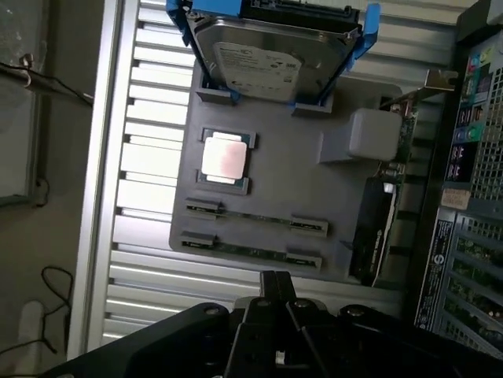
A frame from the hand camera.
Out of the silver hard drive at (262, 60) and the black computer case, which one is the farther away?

black computer case

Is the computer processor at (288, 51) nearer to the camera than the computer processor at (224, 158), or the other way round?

computer processor at (288, 51)

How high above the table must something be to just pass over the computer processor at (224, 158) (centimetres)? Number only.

2.5

